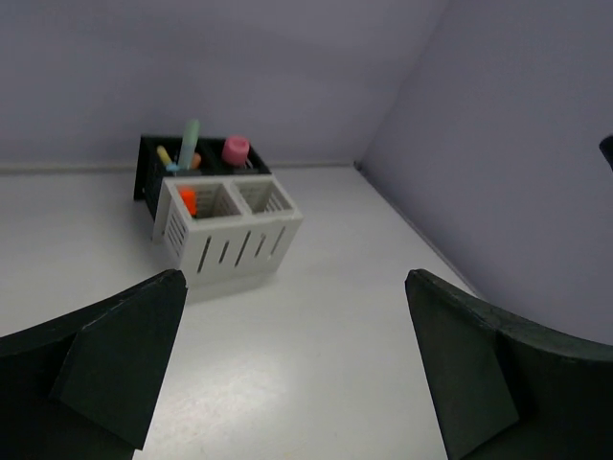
Q1. Measured only along the gripper's pointing direction, how far away from the fingertips is the orange highlighter (cm)? Roughly is fine. Digits only.
A1. 30

Q2. How far should you strafe to line up with the orange highlighter (cm)? Roughly is fine.
A2. 17 left

